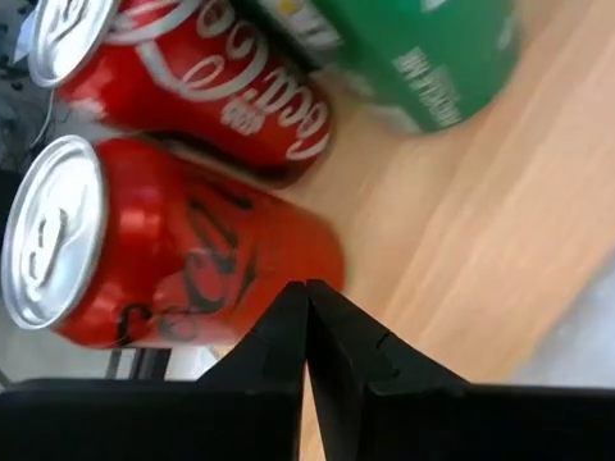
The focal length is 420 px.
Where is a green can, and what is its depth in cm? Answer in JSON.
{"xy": [424, 53], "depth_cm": 12.5}
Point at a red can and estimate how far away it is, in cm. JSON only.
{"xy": [156, 251], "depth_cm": 11.2}
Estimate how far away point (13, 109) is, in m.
1.860
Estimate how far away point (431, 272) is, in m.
0.162
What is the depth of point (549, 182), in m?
0.143
